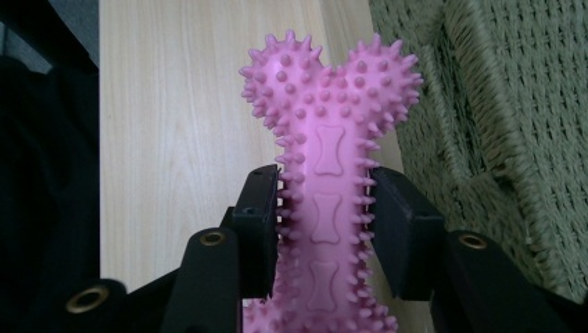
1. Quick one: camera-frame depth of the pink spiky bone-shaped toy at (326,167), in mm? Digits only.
77
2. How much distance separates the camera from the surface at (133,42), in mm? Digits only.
276
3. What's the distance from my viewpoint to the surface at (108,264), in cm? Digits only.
23.3
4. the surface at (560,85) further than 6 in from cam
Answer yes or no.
yes
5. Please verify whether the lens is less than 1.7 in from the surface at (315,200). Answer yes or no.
no
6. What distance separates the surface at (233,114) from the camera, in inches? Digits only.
9.9
